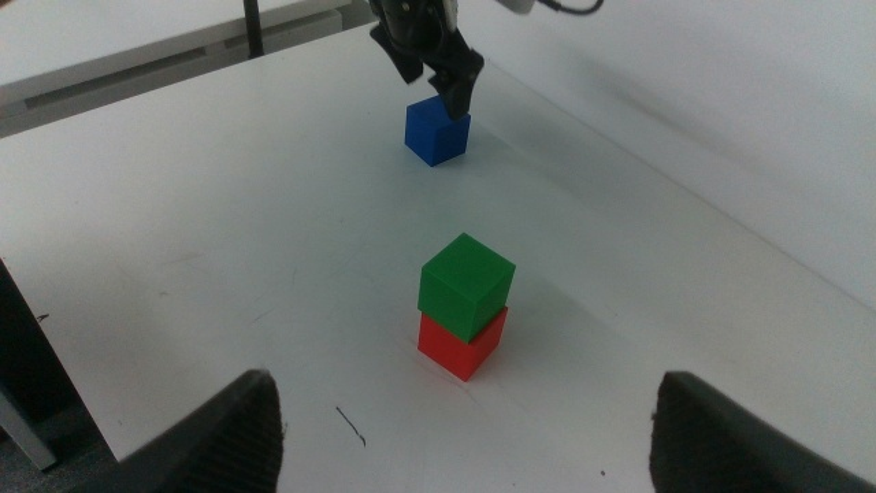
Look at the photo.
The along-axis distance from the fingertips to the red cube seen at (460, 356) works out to 0.323 m.
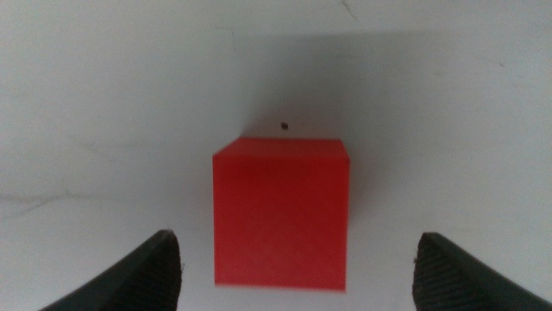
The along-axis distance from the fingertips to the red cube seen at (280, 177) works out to 0.030 m.
